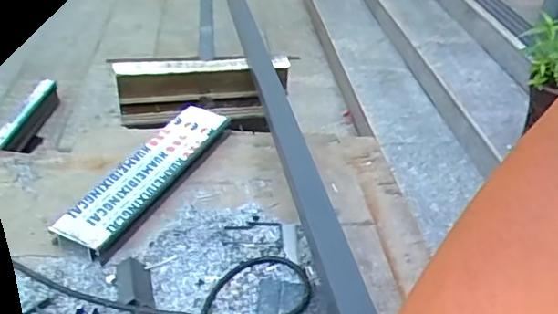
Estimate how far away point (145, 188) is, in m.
0.81
